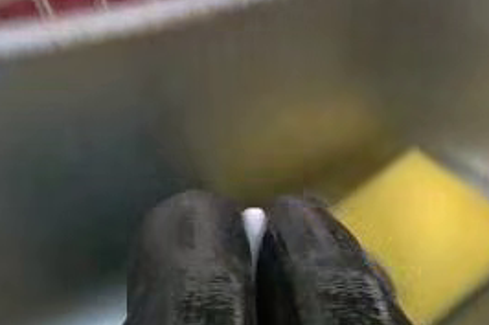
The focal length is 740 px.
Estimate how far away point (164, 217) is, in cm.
8.8
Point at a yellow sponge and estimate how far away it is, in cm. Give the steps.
Location: (440, 241)
Endpoints: (384, 169), (478, 286)
Size in pixels = √((478 - 384)² + (286 - 169)²) = 150 px
True size ≈ 6.8 cm
Distance = focal length × true size / size in pixels = 740 × 6.8 / 150 = 33.5 cm
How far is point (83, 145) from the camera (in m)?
0.262
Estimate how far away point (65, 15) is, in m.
0.243
